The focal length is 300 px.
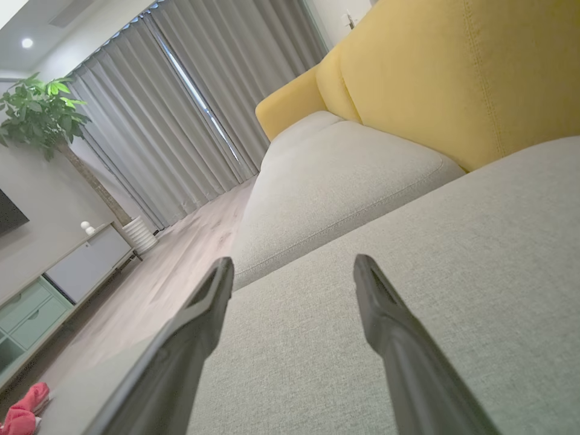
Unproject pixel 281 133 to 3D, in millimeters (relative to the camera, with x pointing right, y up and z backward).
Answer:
(-70, 700, -2575)

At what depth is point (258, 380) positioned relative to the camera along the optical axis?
0.868 feet

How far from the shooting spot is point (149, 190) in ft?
12.518

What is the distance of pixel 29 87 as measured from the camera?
275.9 cm

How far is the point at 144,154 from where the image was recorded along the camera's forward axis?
12.069ft

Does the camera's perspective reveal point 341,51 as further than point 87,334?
No

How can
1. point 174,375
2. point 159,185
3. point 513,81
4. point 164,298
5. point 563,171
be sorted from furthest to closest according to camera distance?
point 159,185 > point 164,298 > point 513,81 > point 563,171 > point 174,375

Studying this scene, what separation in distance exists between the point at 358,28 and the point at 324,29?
213.9cm

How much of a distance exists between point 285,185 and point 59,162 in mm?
3262

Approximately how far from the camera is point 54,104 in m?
2.780

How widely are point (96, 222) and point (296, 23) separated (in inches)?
116.72

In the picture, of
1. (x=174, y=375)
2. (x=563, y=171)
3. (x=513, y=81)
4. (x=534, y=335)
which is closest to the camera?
(x=174, y=375)

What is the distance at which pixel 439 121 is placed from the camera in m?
0.636

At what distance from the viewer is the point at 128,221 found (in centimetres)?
325.7

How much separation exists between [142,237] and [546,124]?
342.1 cm

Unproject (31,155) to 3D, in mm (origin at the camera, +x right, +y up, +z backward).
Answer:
(-2472, 595, -2829)

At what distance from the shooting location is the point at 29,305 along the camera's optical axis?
1.845 metres

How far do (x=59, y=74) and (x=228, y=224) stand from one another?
276.9 centimetres

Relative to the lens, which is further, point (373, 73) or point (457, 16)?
point (373, 73)

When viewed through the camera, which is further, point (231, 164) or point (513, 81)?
point (231, 164)

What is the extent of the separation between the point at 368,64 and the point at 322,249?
75.7 cm

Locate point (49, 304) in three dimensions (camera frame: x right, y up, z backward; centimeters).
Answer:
(-165.0, -59.3, -196.1)

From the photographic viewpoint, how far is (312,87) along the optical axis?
2586mm
